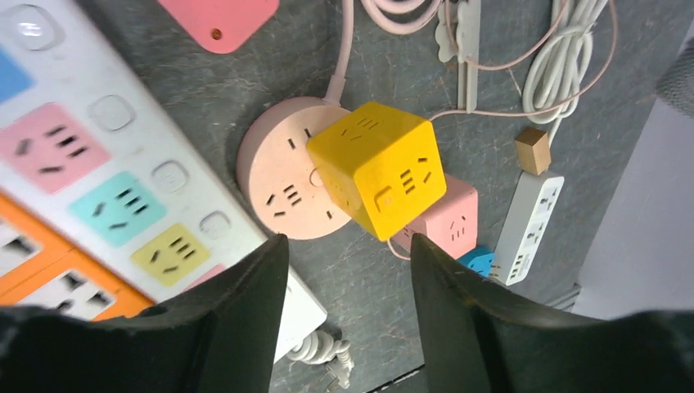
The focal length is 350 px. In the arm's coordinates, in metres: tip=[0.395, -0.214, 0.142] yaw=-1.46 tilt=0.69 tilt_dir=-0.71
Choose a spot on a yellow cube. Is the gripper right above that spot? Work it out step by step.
Yellow cube: pixel (374, 151)
Spot straight below the gripper: (268, 171)
Error right in the image ≈ 0.043 m
Error up in the image ≈ 0.019 m
Image right, in the arm's axes = (cos(yaw), sin(yaw)) = (cos(-1.46), sin(-1.46)) = (0.111, -0.994)
Image up, in the arm's axes = (-sin(yaw), cos(yaw)) = (0.994, 0.111)
Move = error right × image right + error up × image up = 0.043 × (0.111, -0.994) + 0.019 × (0.994, 0.111) = (0.024, -0.041) m
New position = tip + move = (0.395, -0.214) + (0.024, -0.041) = (0.419, -0.255) m
Length of the move = √(0.024² + (-0.041)²) = 0.048 m
Lined up (within 0.02 m)? 0.048 ≥ 0.02, so no
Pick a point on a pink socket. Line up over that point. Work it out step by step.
Pink socket: pixel (281, 183)
Spot straight below the gripper: (268, 171)
Error right in the image ≈ 0.007 m
Error up in the image ≈ -0.011 m
Image right, in the arm's axes = (cos(yaw), sin(yaw)) = (cos(-1.46), sin(-1.46)) = (0.111, -0.994)
Image up, in the arm's axes = (-sin(yaw), cos(yaw)) = (0.994, 0.111)
Move = error right × image right + error up × image up = 0.007 × (0.111, -0.994) + (-0.011) × (0.994, 0.111) = (-0.010, -0.008) m
New position = tip + move = (0.395, -0.214) + (-0.010, -0.008) = (0.385, -0.222) m
Length of the move = √((-0.010)² + (-0.008)²) = 0.013 m
Lined up already (within 0.02 m)? 0.013 < 0.02, so yes
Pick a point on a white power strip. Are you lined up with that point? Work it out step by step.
White power strip: pixel (538, 188)
Spot straight below the gripper: (268, 171)
Error right in the image ≈ 0.328 m
Error up in the image ≈ -0.091 m
Image right, in the arm's axes = (cos(yaw), sin(yaw)) = (cos(-1.46), sin(-1.46)) = (0.111, -0.994)
Image up, in the arm's axes = (-sin(yaw), cos(yaw)) = (0.994, 0.111)
Move = error right × image right + error up × image up = 0.328 × (0.111, -0.994) + (-0.091) × (0.994, 0.111) = (-0.054, -0.336) m
New position = tip + move = (0.395, -0.214) + (-0.054, -0.336) = (0.341, -0.550) m
Length of the move = √((-0.054)² + (-0.336)²) = 0.340 m
Lined up (within 0.02 m)? 0.340 ≥ 0.02, so no
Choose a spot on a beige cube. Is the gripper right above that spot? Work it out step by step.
Beige cube: pixel (534, 138)
Spot straight below the gripper: (268, 171)
Error right in the image ≈ 0.306 m
Error up in the image ≈ -0.028 m (measured parallel to the ground, though from here the point appears above the landing spot)
Image right, in the arm's axes = (cos(yaw), sin(yaw)) = (cos(-1.46), sin(-1.46)) = (0.111, -0.994)
Image up, in the arm's axes = (-sin(yaw), cos(yaw)) = (0.994, 0.111)
Move = error right × image right + error up × image up = 0.306 × (0.111, -0.994) + (-0.028) × (0.994, 0.111) = (0.006, -0.307) m
New position = tip + move = (0.395, -0.214) + (0.006, -0.307) = (0.401, -0.521) m
Length of the move = √(0.006² + (-0.307)²) = 0.307 m
Lined up (within 0.02 m)? 0.307 ≥ 0.02, so no
